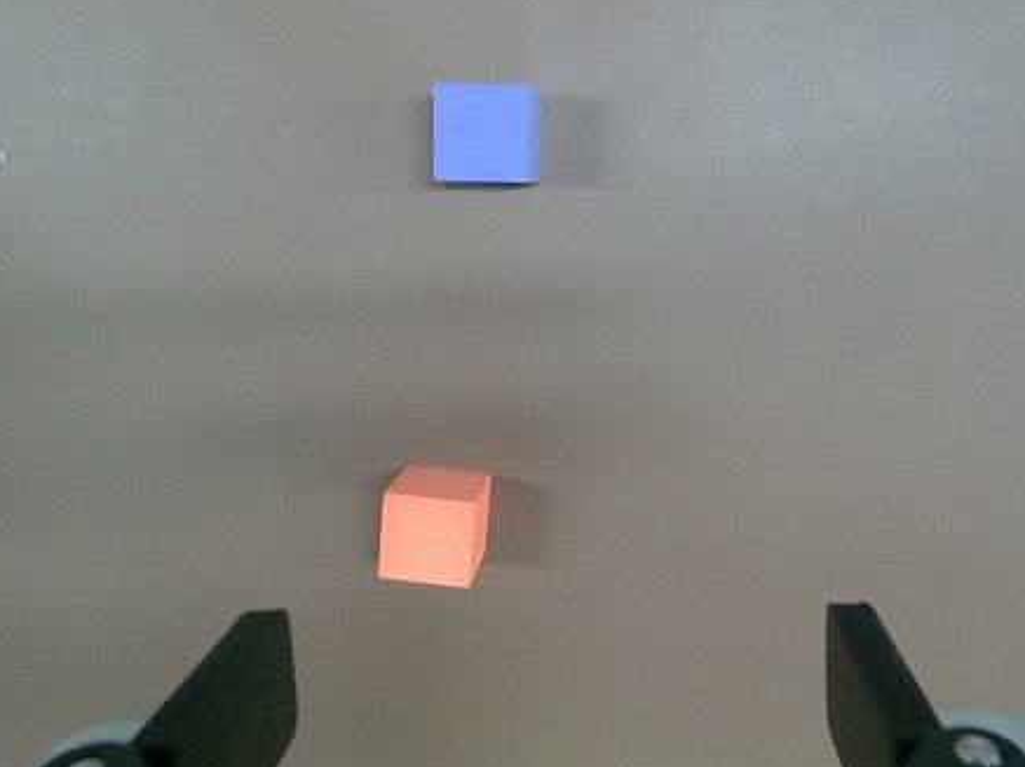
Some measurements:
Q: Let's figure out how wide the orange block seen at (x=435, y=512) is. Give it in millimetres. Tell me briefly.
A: The orange block seen at (x=435, y=512) is roughly 69 mm across.
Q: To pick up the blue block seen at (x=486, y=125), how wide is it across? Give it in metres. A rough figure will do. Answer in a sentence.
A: The true width of the blue block seen at (x=486, y=125) is 0.06 m.
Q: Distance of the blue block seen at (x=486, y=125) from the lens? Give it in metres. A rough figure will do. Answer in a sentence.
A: The blue block seen at (x=486, y=125) lies at roughly 0.56 m from the camera.
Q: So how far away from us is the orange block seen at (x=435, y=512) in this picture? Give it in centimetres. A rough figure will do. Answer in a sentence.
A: Relative to the camera, the orange block seen at (x=435, y=512) sits at a depth of 60 cm.
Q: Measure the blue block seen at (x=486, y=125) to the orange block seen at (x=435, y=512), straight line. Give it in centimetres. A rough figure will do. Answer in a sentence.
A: In the real scene, the blue block seen at (x=486, y=125) and the orange block seen at (x=435, y=512) are separated by 25 cm, point to point.
